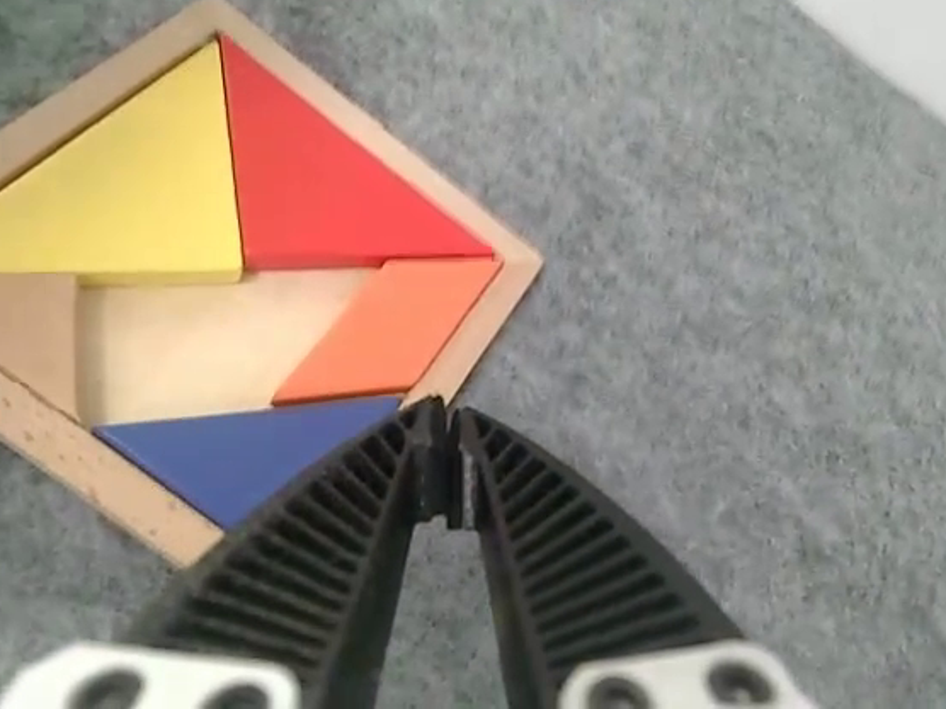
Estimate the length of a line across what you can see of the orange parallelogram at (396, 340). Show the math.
Real span ≈ 2.6 cm
Opposite edges: (350, 303), (428, 366)
Apparent span = √((428 − 350)² + (366 − 303)²) = 100 px
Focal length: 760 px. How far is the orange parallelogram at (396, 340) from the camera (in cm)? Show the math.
Distance from the camera = focal length × real span / apparent span = 760 × 2.6 / 100 = 19.8 cm
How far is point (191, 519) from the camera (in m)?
0.160
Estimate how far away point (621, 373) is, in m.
0.231
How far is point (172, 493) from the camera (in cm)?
16.1
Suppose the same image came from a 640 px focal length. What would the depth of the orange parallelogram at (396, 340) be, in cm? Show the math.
Distance from the camera = focal length × real span / apparent span = 640 × 2.6 / 100 = 16.6 cm
